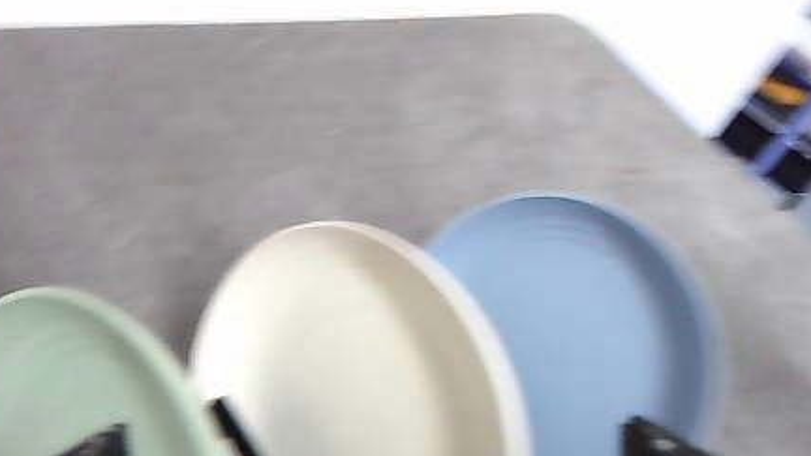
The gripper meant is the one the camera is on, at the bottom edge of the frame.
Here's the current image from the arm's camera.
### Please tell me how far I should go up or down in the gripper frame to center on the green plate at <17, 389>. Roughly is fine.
The gripper's vertical error to the green plate at <17, 389>, expressed in its own frame, is 4 in down.

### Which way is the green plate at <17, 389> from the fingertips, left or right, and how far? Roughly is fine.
6 in to the left to line up with the green plate at <17, 389>.

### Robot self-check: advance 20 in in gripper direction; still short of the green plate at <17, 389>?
no

